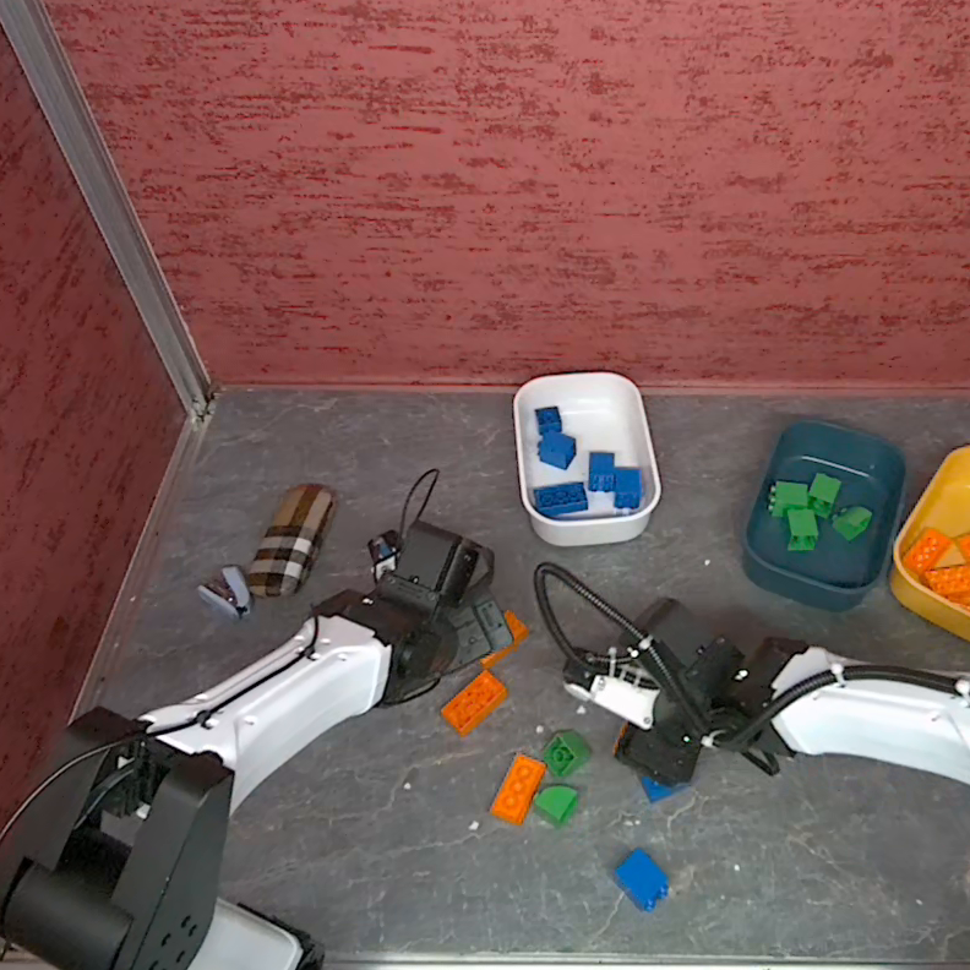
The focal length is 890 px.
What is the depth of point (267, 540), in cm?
105.6
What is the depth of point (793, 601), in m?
1.025
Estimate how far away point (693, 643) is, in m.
0.722
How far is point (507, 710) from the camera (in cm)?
94.6
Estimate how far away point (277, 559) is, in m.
1.021
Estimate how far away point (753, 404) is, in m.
1.228
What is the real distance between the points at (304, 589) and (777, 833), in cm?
58.1
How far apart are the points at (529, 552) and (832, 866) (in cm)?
47.2
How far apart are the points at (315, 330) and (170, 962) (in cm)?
87.8
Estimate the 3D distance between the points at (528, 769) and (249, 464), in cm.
56.2
